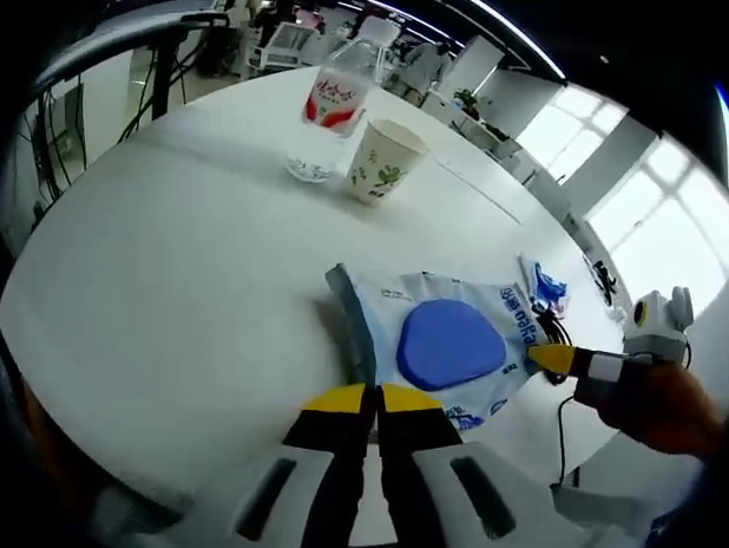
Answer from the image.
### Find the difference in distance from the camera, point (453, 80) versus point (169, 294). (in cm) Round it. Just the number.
378

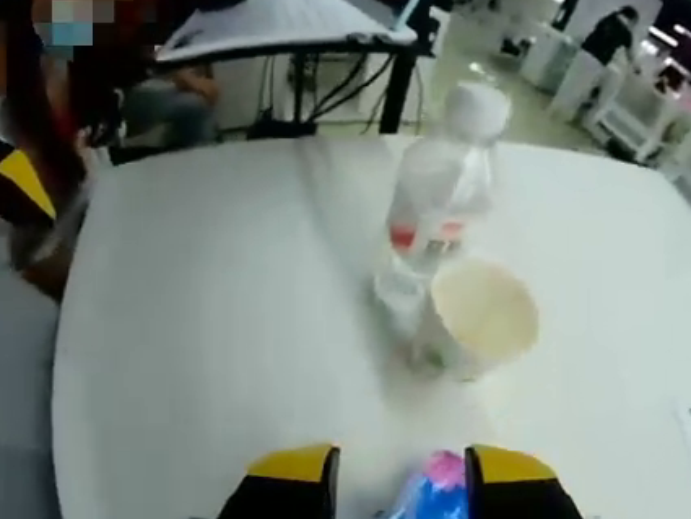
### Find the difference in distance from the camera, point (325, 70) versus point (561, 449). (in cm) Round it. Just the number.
177

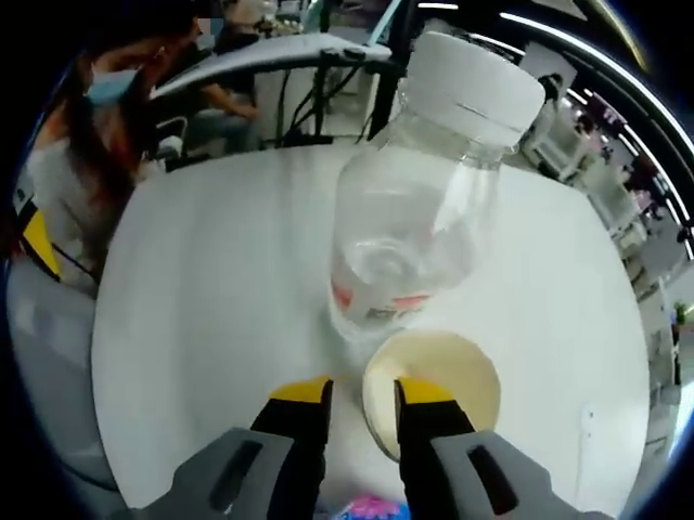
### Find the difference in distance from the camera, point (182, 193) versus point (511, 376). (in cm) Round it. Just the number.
5

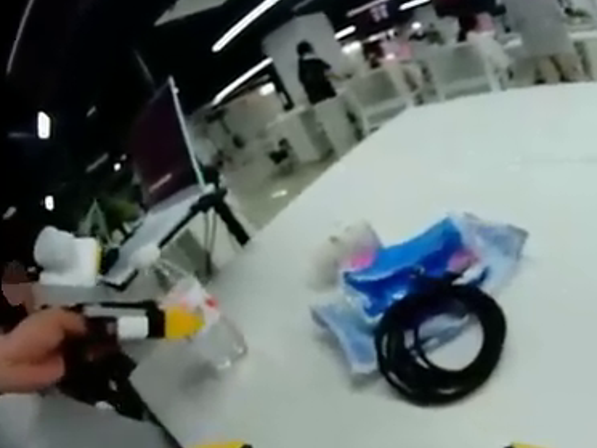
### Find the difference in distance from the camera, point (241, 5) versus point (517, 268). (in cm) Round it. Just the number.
362

